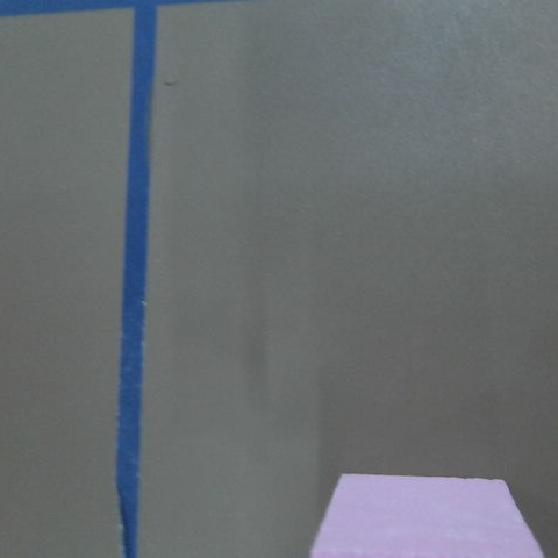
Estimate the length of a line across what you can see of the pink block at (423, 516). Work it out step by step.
Physical span ≈ 5.9 cm
Endpoints: (326, 516), (521, 516)
Span in pixels = 521 - 326 = 195 px
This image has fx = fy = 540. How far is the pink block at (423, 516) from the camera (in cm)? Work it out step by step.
Distance = focal length · physical span / span in pixels = 540 · 5.9 / 195 = 16.3 cm
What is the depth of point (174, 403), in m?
0.216
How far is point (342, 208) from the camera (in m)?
0.211
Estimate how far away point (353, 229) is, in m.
0.211
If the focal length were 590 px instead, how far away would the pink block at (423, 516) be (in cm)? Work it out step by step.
Distance = focal length · physical span / span in pixels = 590 · 5.9 / 195 = 17.9 cm
